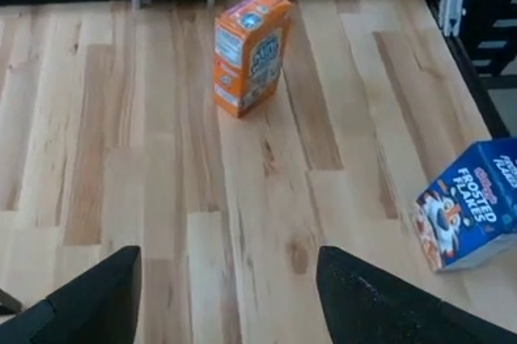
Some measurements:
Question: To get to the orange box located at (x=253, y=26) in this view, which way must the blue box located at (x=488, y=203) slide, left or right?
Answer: Left.

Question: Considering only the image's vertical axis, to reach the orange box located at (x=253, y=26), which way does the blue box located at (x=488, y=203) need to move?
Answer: Up.

